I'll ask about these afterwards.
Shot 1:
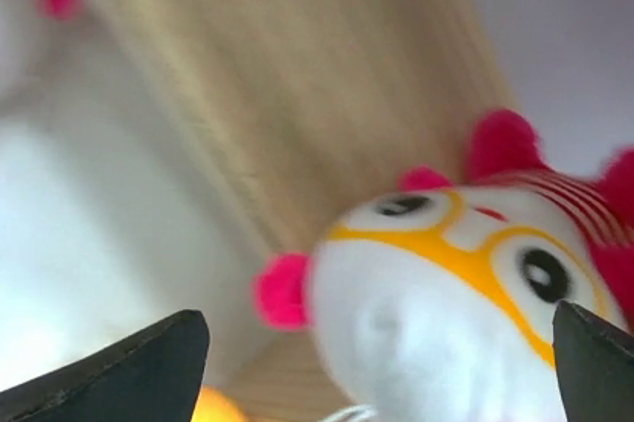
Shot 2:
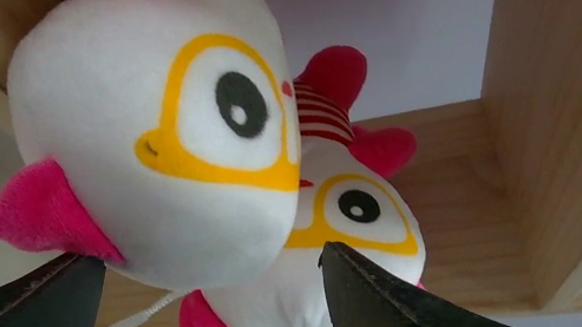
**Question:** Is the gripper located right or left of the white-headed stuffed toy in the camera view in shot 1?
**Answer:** left

